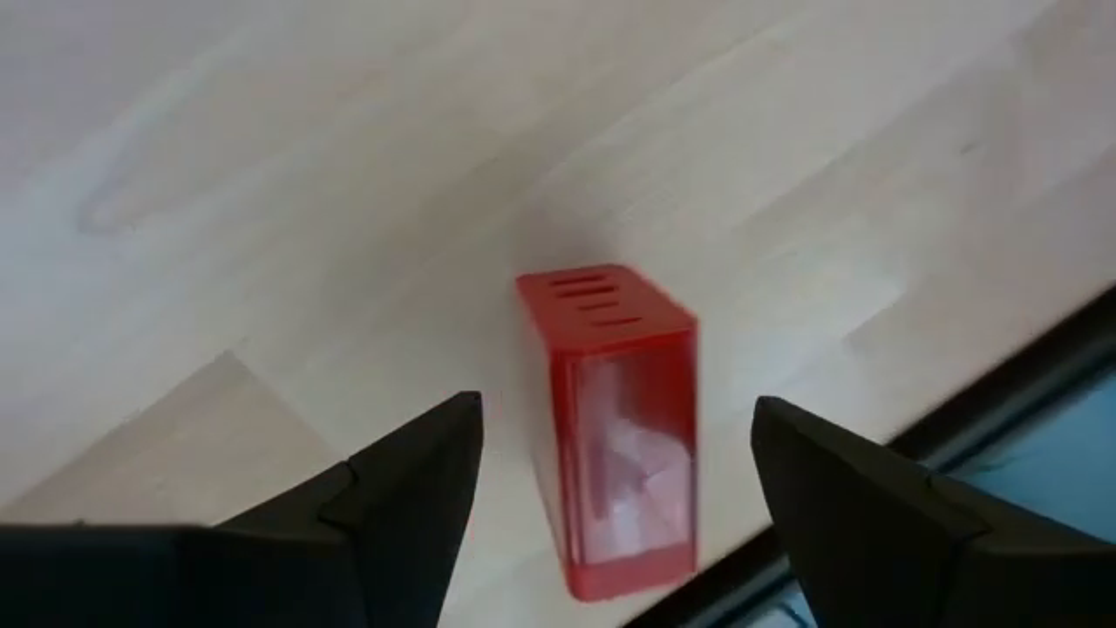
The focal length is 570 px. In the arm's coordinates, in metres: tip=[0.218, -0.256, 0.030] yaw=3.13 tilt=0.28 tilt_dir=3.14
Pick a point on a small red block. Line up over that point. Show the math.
Small red block: at (612, 428)
Spot straight below the gripper: (615, 418)
Error right in the picture ≈ -0.004 m
Error up in the picture ≈ 0.003 m
Picture right, in the arm's axes = (cos(yaw), sin(yaw)) = (cos(3.13), sin(3.13)) = (-1.000, 0.012)
Picture up, in the arm's axes = (-sin(yaw), cos(yaw)) = (-0.012, -1.000)
Move = error right * picture right + error up * picture up = -0.004 * (-1.000, 0.012) + 0.003 * (-0.012, -1.000) = (0.004, -0.003) m
New position = tip + move = (0.218, -0.256) + (0.004, -0.003) = (0.222, -0.259) m
Length of the move = sqrt(0.004^2 + (-0.003)^2) = 0.005 m
Lined up already (within 0.02 m)? 0.005 < 0.02, so yes
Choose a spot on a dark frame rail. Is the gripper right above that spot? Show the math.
Dark frame rail: at (1029, 377)
Spot straight below the gripper: (615, 418)
Error right in the picture ≈ 0.149 m
Error up in the picture ≈ -0.022 m, ignoring height (the point only appears above the landing spot because of the viewpoint)
Picture right, in the arm's axes = (cos(yaw), sin(yaw)) = (cos(3.13), sin(3.13)) = (-1.000, 0.012)
Picture up, in the arm's axes = (-sin(yaw), cos(yaw)) = (-0.012, -1.000)
Move = error right * picture right + error up * picture up = 0.149 * (-1.000, 0.012) + (-0.022) * (-0.012, -1.000) = (-0.149, 0.024) m
New position = tip + move = (0.218, -0.256) + (-0.149, 0.024) = (0.069, -0.232) m
Length of the move = sqrt((-0.149)^2 + 0.024^2) = 0.151 m
Lined up (within 0.02 m)? 0.151 >= 0.02, so no
